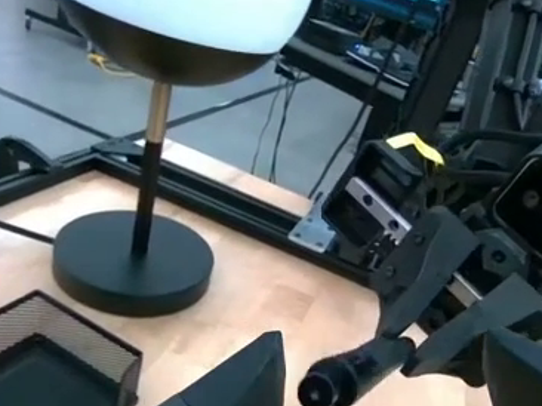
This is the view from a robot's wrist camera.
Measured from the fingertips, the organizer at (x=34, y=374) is 35 cm away.
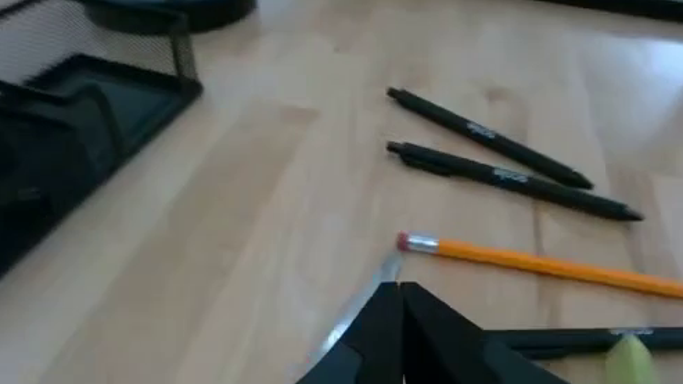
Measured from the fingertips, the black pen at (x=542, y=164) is 19 cm away.
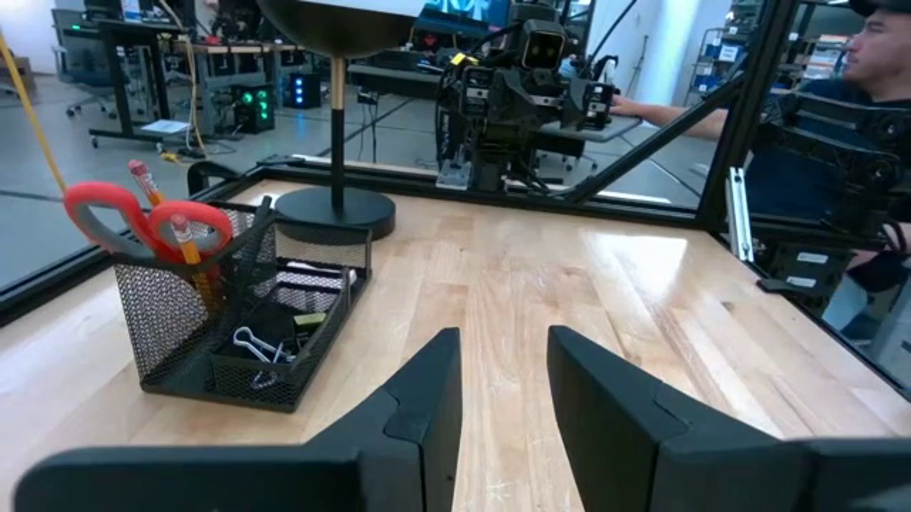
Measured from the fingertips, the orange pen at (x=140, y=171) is 22 cm away.
